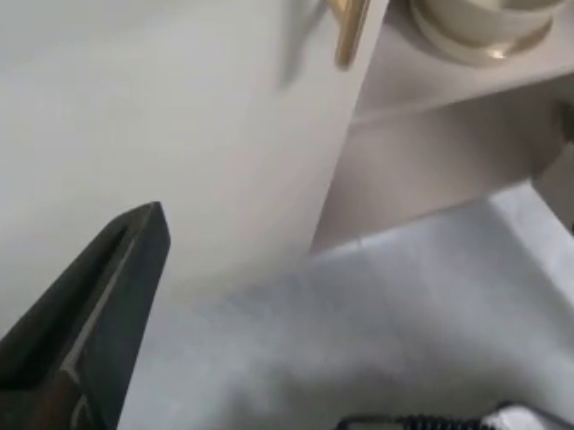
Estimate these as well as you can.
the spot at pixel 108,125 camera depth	31.0 centimetres
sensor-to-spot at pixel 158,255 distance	13.3 centimetres
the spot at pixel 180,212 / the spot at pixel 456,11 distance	30.2 centimetres
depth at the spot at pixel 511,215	92.1 centimetres
